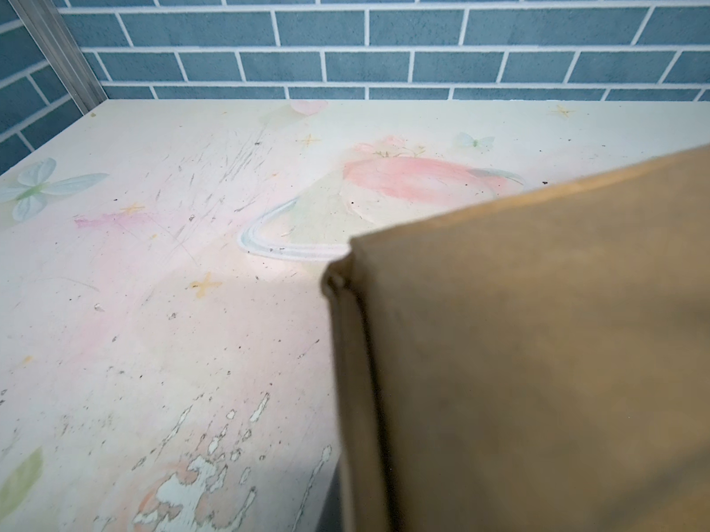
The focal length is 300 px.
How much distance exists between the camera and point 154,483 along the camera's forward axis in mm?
145

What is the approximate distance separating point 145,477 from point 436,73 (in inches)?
20.60

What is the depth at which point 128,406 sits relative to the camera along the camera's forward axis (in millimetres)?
172

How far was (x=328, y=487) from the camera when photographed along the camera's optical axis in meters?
0.141

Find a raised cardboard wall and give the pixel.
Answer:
(566, 345)

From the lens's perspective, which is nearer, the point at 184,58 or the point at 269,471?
the point at 269,471

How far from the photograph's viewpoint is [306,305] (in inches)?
8.44

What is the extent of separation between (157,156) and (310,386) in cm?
33.7

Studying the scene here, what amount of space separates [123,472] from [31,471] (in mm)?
50

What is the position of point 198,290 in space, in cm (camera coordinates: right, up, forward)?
(-11.9, -1.8, 22.8)

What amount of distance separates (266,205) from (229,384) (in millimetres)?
167

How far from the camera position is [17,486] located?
14.7cm

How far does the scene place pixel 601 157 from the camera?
0.332 metres

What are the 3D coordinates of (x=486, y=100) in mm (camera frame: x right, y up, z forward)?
(184, 214, 435)

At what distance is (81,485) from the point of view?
0.146 m

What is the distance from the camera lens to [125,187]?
324 millimetres

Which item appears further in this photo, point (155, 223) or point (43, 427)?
point (155, 223)

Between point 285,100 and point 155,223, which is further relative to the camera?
point 285,100
